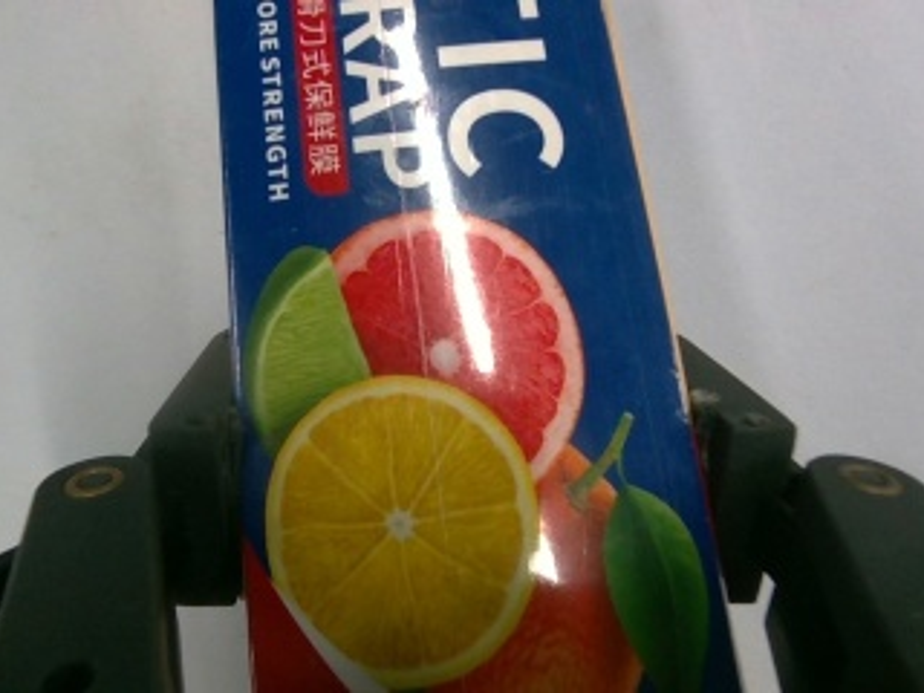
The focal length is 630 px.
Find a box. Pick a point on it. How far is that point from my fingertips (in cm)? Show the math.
Where the fingertips would meet: at (458, 382), depth ~ 11.2 cm
Box: at (480, 555), depth ~ 6.0 cm
Forward = object depth - fingertip depth = 6.0 - 11.2 = -5.2 cm
Right of the fingertips ~ -0.2 cm
Down from the fingertips ~ 1.3 cm
Straight-line distance = sqrt(forward**2 + right**2 + down**2) = sqrt((-5.2)**2 + (-0.2)**2 + 1.3**2) = 5.4 cm
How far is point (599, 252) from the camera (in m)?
0.065
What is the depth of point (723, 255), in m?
0.137
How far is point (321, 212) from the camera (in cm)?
6.6
